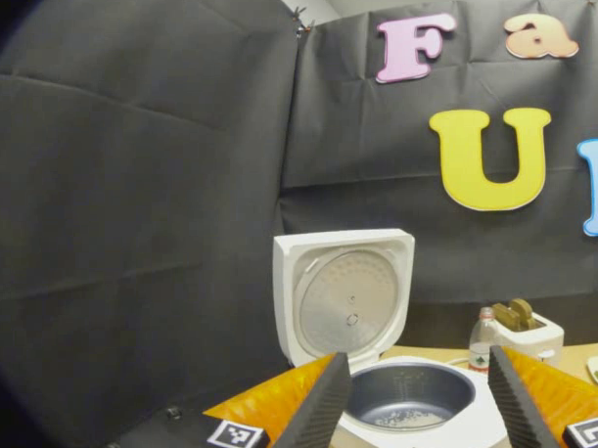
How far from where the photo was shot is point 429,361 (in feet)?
1.63

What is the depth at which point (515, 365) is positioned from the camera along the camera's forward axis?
97 mm

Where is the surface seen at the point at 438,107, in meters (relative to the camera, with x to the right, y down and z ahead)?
(0.406, -0.420, 0.834)

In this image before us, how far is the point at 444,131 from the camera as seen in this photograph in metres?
0.81

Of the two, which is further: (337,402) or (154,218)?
(154,218)

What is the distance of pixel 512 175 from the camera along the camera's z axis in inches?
28.14

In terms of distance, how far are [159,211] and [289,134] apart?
0.63 m

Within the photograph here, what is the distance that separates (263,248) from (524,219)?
818 mm

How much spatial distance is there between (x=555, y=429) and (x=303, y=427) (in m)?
0.08

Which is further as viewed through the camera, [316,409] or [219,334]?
[219,334]

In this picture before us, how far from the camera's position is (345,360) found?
0.462ft

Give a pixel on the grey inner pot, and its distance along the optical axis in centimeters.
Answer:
(407,398), 50.6 centimeters

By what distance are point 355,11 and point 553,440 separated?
333.5 centimetres

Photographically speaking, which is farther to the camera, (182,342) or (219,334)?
(219,334)

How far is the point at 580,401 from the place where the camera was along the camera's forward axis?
5.6cm

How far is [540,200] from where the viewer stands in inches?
26.29

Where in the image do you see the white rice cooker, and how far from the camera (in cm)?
[428,447], 22.8 cm

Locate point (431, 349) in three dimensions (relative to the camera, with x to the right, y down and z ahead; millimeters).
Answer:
(376, 452, 834)

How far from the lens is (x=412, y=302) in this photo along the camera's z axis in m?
0.86
